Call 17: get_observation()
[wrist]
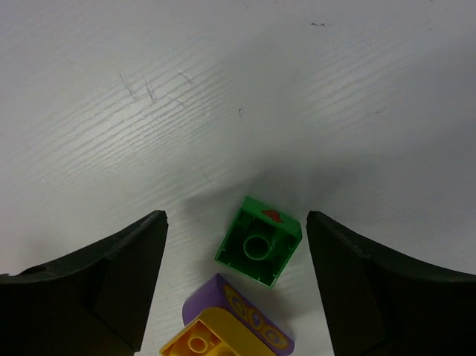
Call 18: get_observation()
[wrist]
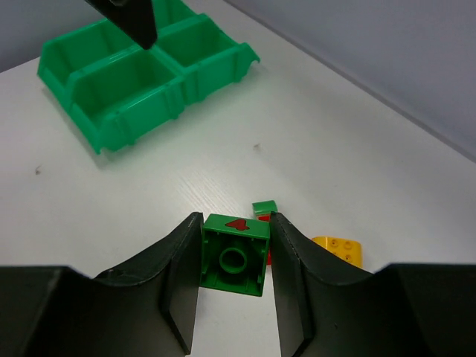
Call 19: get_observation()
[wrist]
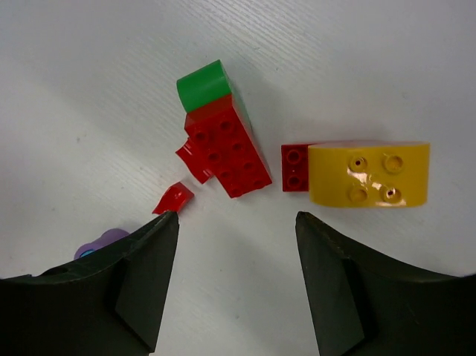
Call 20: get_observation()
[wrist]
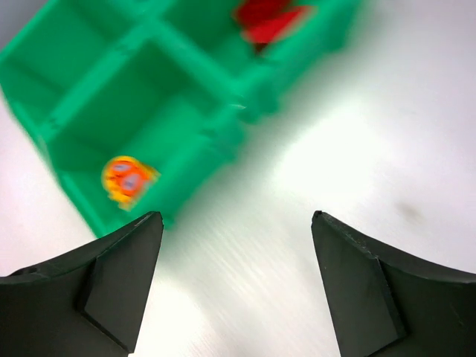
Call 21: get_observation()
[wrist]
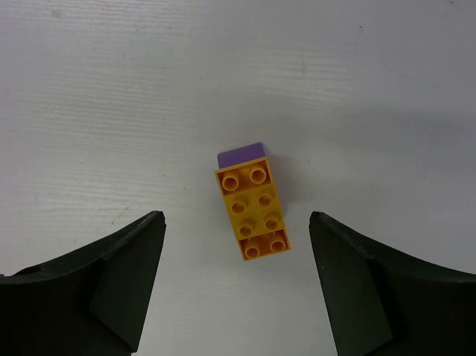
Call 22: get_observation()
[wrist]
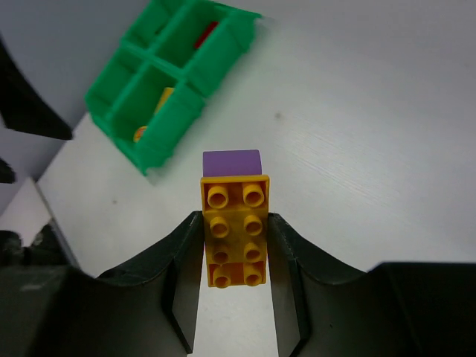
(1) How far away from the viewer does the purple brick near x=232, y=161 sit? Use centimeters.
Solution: 16.0 centimeters
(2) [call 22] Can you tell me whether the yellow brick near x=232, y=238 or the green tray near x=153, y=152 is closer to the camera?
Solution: the yellow brick
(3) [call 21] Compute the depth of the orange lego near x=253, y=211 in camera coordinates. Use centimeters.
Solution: 17.5 centimeters
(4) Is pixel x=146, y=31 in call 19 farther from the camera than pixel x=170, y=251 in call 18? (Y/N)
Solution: Y
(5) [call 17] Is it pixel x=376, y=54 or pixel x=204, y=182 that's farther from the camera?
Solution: pixel x=204, y=182
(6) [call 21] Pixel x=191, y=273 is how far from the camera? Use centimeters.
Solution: 23.7 centimeters
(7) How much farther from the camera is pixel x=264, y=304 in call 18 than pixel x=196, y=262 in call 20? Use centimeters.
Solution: 9.2 centimeters
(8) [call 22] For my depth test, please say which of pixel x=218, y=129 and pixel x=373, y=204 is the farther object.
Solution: pixel x=218, y=129
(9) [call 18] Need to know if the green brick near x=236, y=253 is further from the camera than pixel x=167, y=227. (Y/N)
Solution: N
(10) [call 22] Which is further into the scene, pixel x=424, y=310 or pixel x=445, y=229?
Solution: pixel x=445, y=229
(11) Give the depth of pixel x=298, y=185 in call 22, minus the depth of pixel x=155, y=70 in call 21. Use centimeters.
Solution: 22.1 centimeters
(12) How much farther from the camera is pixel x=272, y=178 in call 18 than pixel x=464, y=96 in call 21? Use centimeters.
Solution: 27.2 centimeters
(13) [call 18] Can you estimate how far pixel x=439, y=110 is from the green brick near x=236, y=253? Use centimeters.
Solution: 54.4 centimeters
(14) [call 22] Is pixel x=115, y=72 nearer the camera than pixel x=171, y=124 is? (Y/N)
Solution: N
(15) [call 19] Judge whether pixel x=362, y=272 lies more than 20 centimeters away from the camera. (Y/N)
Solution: N
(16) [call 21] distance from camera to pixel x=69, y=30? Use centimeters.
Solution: 17.4 centimeters
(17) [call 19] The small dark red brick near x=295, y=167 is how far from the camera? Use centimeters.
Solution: 18.8 centimeters
